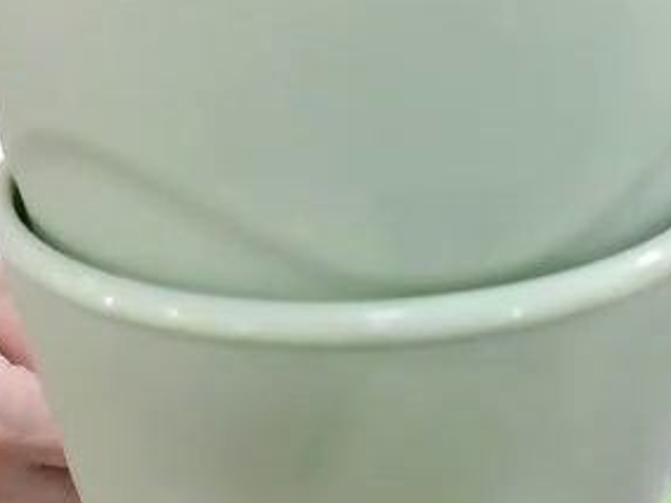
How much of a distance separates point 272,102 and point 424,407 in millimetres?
26

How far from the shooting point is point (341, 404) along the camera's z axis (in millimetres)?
64

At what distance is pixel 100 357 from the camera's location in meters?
0.069

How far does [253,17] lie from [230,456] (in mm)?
35

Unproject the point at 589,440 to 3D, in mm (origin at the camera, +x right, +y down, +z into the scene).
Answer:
(22, 17, 72)

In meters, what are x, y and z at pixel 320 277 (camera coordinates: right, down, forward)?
(-0.001, 0.002, 0.064)

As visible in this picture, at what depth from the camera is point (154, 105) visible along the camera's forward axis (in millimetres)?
59

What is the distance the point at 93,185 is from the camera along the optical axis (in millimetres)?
65

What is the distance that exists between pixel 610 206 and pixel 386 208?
1.9 cm

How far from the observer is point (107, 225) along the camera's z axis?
0.067 meters

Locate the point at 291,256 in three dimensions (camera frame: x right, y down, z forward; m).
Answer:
(-0.003, 0.000, 0.063)

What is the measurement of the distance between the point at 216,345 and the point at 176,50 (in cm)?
2.2

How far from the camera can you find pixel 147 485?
75mm

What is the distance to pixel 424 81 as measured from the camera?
56mm

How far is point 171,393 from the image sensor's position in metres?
0.067

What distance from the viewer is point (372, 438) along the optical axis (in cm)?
6.6
